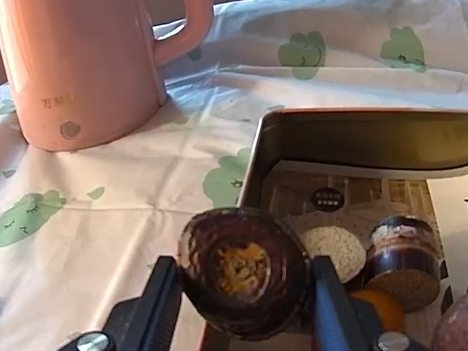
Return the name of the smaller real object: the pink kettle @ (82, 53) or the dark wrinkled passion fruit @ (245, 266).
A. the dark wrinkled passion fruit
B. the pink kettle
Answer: A
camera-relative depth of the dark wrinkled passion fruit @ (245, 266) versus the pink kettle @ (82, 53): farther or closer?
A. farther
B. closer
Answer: B
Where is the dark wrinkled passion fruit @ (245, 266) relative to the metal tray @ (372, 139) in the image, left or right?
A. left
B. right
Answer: A
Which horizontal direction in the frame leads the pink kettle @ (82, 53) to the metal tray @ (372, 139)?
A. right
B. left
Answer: A
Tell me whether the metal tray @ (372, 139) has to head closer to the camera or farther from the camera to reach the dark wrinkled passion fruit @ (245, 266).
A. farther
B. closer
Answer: B
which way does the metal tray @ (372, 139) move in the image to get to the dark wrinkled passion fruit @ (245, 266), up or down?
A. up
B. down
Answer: B
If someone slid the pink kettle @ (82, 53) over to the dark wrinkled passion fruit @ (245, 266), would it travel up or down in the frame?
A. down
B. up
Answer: A
